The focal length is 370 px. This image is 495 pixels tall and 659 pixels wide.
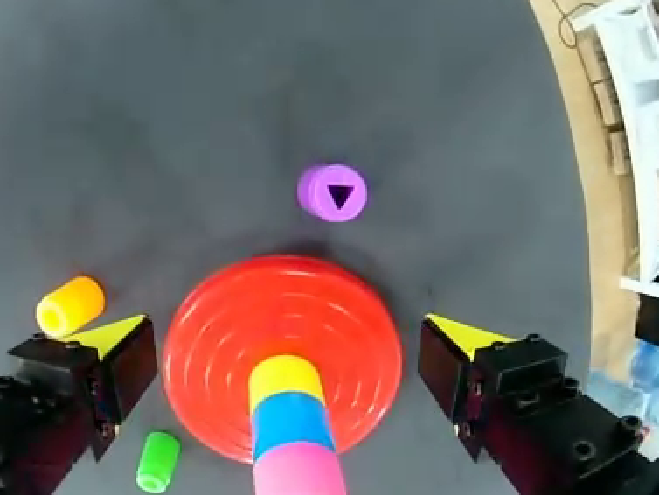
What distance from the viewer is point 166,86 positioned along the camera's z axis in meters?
0.218

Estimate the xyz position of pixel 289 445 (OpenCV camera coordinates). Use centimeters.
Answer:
(-1.6, 9.1, 15.2)

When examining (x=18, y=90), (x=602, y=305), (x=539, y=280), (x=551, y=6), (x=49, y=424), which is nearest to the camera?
(x=49, y=424)

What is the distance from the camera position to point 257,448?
159 millimetres

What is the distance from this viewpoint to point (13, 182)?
207mm

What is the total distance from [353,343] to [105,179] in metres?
0.204

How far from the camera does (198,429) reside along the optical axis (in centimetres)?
23.5

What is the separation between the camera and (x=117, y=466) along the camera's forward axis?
25.5cm

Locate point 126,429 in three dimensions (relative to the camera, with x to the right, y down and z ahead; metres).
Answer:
(-0.164, 0.161, 0.251)

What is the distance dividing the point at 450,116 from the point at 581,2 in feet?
4.845

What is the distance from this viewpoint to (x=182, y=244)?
23.7cm

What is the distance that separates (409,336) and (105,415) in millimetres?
233

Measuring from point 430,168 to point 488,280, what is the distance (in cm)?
10.2

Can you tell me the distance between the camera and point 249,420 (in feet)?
0.778

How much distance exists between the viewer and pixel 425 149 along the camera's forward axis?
25.2cm

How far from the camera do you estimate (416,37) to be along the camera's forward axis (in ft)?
0.783

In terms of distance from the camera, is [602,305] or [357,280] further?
[602,305]

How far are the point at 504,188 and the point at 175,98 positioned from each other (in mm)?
254

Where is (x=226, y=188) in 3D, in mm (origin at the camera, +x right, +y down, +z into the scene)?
(-68, -39, 236)

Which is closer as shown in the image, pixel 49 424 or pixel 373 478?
pixel 49 424

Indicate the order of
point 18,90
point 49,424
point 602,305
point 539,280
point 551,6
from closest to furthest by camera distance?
1. point 49,424
2. point 18,90
3. point 539,280
4. point 551,6
5. point 602,305

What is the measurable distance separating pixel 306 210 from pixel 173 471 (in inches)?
10.08

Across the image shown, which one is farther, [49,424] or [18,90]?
[18,90]
